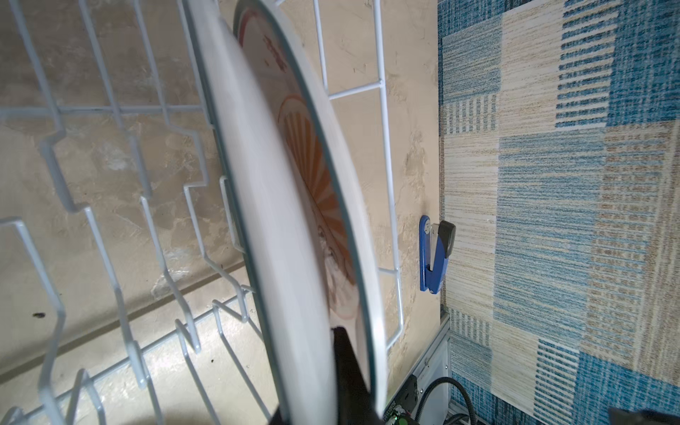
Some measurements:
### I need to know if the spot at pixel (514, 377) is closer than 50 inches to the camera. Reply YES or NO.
YES

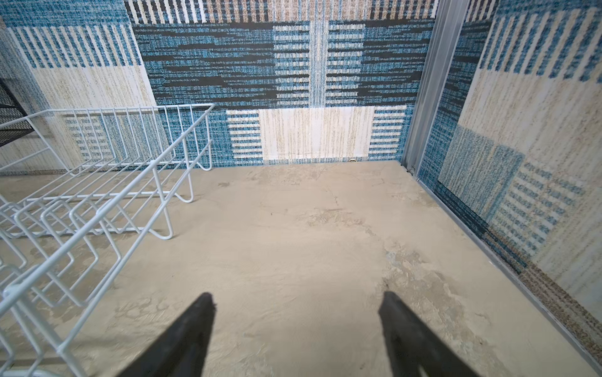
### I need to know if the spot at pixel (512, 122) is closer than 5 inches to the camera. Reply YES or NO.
NO

